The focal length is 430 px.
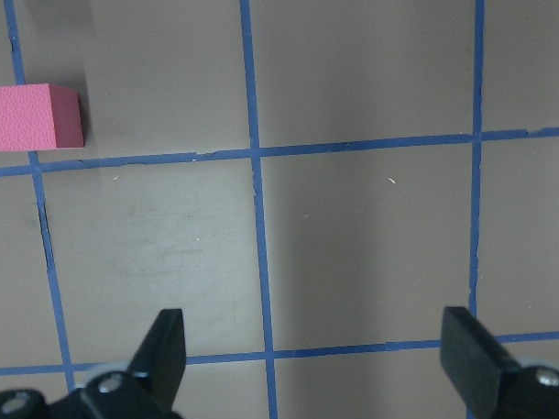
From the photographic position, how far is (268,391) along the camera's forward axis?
20.34 inches

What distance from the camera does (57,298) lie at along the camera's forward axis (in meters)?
0.49

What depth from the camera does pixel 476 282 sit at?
491 mm

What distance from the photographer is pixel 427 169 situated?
467mm

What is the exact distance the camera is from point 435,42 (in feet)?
1.45

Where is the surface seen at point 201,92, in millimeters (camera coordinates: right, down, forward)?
(-82, -123, 452)

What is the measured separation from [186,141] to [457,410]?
0.45 m

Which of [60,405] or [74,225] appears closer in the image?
[60,405]

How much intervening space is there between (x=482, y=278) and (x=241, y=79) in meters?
0.35

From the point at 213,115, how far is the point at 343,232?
0.19 metres

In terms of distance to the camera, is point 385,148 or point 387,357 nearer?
point 385,148

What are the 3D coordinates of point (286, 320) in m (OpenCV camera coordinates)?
(0.008, 0.129, 0.499)

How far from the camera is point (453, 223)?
0.48 m

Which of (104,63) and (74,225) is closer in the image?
(104,63)

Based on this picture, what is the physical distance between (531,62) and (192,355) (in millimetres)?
495

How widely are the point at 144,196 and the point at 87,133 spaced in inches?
3.50

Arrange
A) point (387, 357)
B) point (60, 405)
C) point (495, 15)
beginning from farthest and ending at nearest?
point (387, 357)
point (495, 15)
point (60, 405)

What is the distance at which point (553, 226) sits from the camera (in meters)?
0.48

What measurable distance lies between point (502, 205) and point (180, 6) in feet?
1.32

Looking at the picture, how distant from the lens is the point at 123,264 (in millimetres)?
486

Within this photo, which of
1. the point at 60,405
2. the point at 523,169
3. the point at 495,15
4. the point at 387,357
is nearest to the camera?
the point at 60,405

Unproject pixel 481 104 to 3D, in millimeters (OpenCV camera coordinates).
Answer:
(215, -111, 454)

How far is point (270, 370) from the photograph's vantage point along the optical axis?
0.51m
